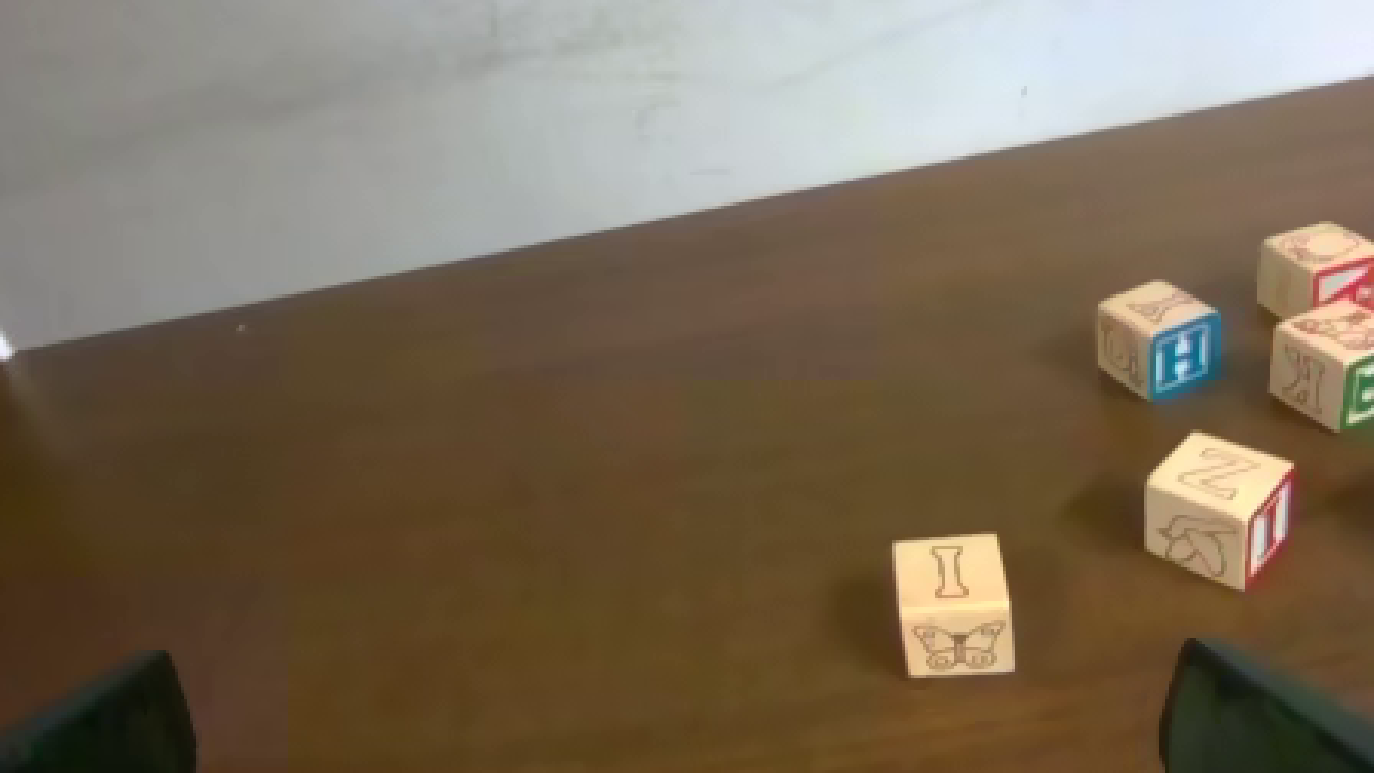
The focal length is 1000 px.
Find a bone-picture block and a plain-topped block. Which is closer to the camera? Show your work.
Bone-picture block: at (958, 621), depth ~ 27.4 cm
Plain-topped block: at (1326, 265), depth ~ 36.9 cm
Comparison: 27.4 < 36.9
Closer to the camera: bone-picture block
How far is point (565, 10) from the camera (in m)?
0.567
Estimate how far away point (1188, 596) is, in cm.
29.5
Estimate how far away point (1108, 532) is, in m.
0.323
